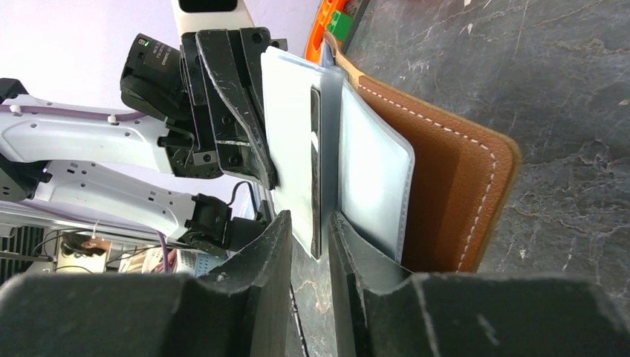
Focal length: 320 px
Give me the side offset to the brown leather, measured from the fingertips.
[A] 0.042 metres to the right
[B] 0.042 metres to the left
[A] 0.042 metres to the right
